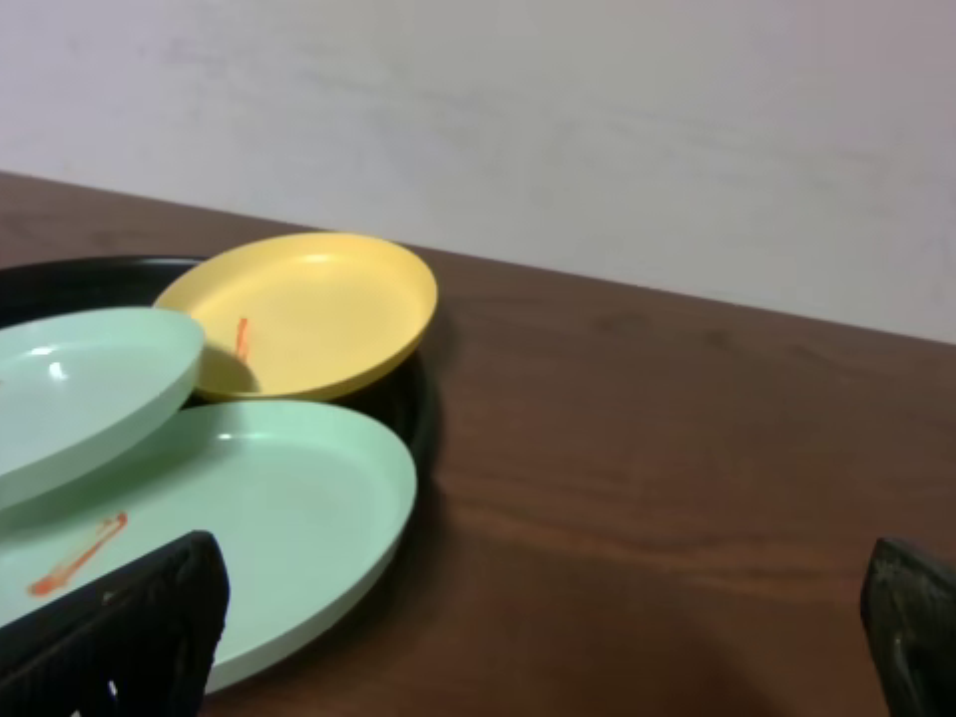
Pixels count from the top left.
- I'd like the distance from the camera to the yellow plate at x=313, y=309.
[A] 44.1cm
[B] 22.3cm
- A
- In the photo, does the yellow plate at x=313, y=309 appear to the left of the hand?
[A] Yes
[B] No
- A
